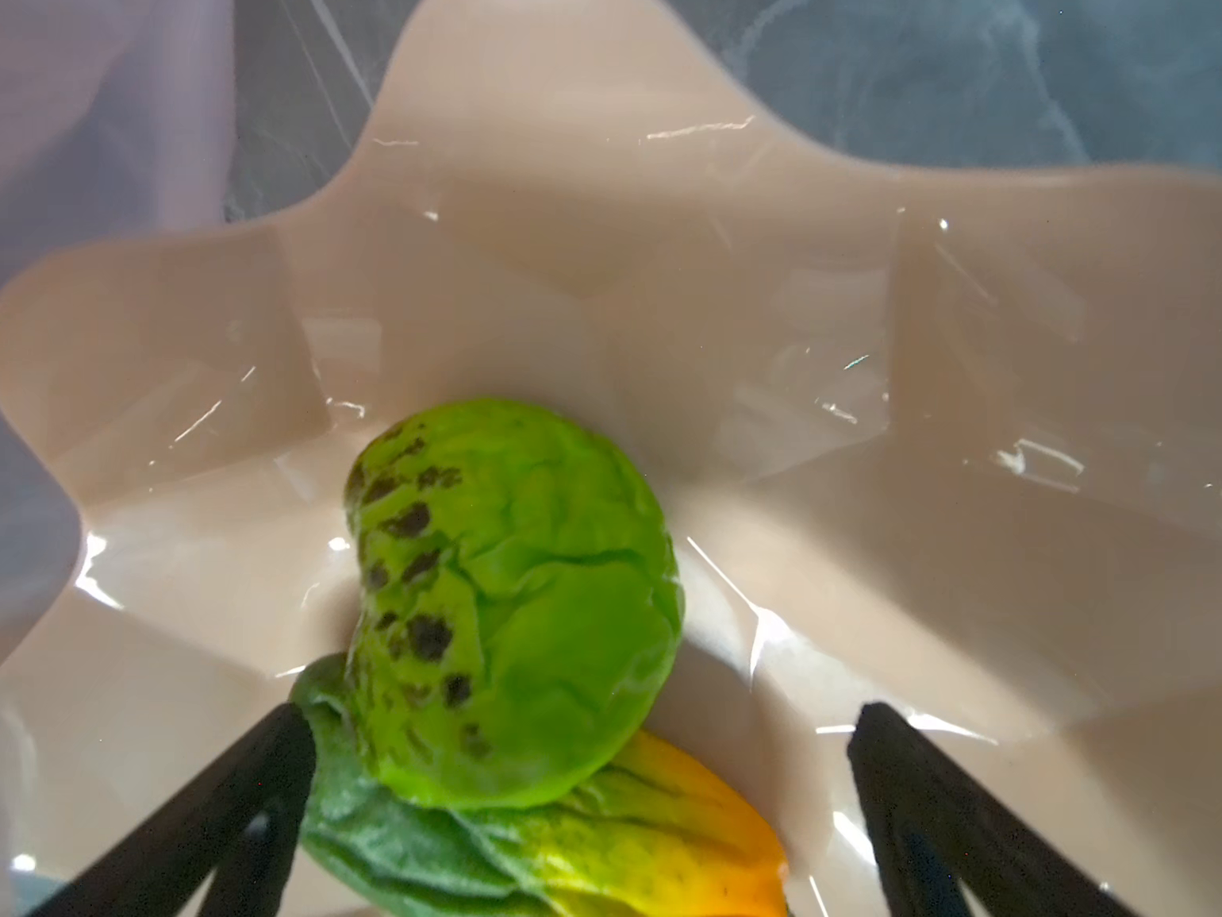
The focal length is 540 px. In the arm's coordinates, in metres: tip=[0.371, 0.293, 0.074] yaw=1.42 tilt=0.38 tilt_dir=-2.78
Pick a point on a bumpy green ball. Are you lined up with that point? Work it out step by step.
Bumpy green ball: at (524, 601)
Going straight down, the gripper lands at: (582, 731)
Offset right in the image ≈ -0.007 m
Offset up in the image ≈ 0.026 m
Image right, in the arm's axes = (cos(yaw), sin(yaw)) = (cos(1.42), sin(1.42)) = (0.150, 0.989)
Image up, in the arm's axes = (-sin(yaw), cos(yaw)) = (-0.989, 0.150)
Move = offset right × image right + offset up × image up = -0.007 × (0.150, 0.989) + 0.026 × (-0.989, 0.150) = (-0.027, -0.003) m
Goal = tip + move = (0.371, 0.293) + (-0.027, -0.003) = (0.344, 0.290) m
Distance to move = √((-0.027)² + (-0.003)²) = 0.027 m
Lined up (within 0.02 m)? 0.027 ≥ 0.02, so no
